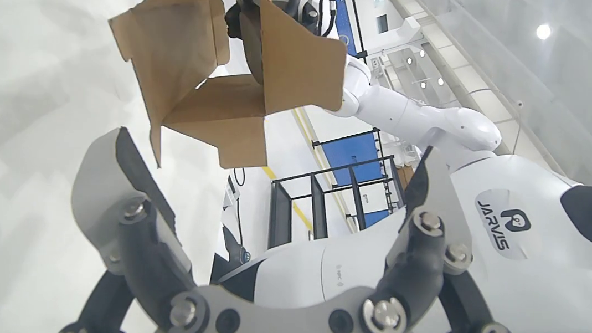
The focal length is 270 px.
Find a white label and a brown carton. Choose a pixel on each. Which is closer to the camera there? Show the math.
White label: at (499, 207), depth ~ 35.6 cm
Brown carton: at (174, 36), depth ~ 18.0 cm
Compare the depths: 18.0 < 35.6
Closer to the camera: brown carton
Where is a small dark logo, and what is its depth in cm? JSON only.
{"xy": [516, 221], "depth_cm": 33.5}
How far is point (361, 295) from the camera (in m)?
0.059
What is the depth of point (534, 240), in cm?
31.6
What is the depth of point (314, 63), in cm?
13.9
